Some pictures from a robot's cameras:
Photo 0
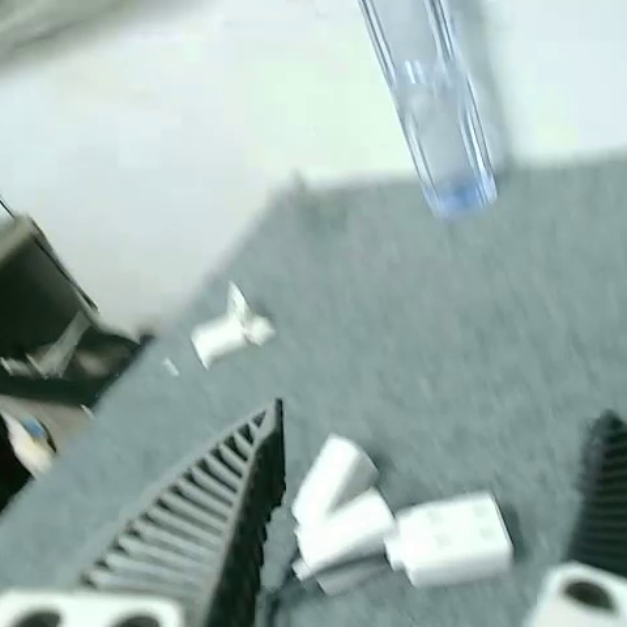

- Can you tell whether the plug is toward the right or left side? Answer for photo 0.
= right
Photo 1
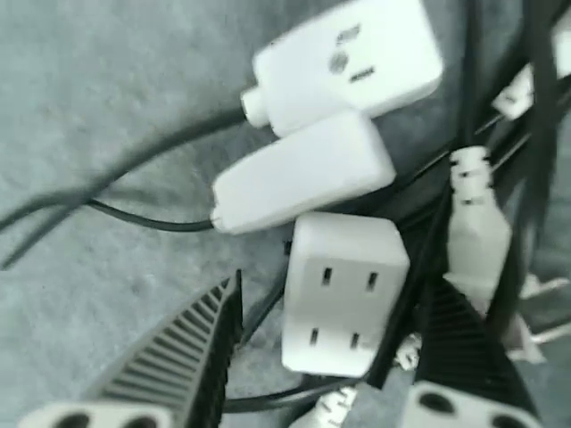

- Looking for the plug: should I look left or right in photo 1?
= right
